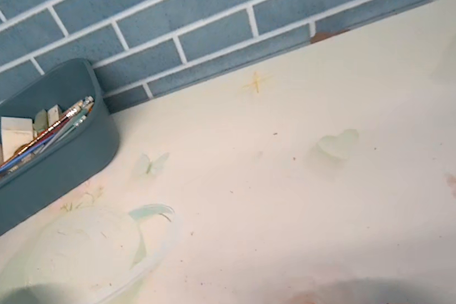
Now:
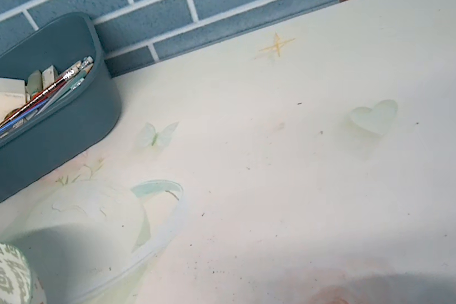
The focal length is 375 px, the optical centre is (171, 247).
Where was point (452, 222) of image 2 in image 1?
[404, 233]
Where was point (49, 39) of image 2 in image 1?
[54, 82]
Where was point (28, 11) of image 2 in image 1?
[35, 58]
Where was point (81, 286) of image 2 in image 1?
[85, 301]
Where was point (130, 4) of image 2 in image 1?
[125, 50]
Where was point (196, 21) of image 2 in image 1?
[185, 63]
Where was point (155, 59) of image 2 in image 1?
[149, 96]
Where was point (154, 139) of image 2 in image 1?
[148, 168]
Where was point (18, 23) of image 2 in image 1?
[26, 68]
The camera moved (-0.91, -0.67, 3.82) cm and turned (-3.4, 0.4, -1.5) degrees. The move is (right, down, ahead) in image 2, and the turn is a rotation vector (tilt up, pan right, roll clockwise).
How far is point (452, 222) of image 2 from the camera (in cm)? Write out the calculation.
Match in image 1: (404, 233)
Lens distortion: small
Corrected for the turn = (404, 233) rotated by (3.4, -0.4, 1.5) degrees = (402, 217)
Disparity in x = 402 - 452 = -50 px
Pixels from centre = 402 - 171 = 231 px
Depth = (focal length · move right - pixels from centre · move ahead) / disparity = (375 · (-0.91) - 231 · 3.82) / (-50) = (-341.25 - 882.42) / (-50) = -1223.67 / (-50) = 24.5 cm
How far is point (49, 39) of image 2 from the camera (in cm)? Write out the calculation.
Match in image 1: (54, 82)
Lens distortion: small, but non-square pixels can throw off triangulation
Depth ≈ 45.4 cm
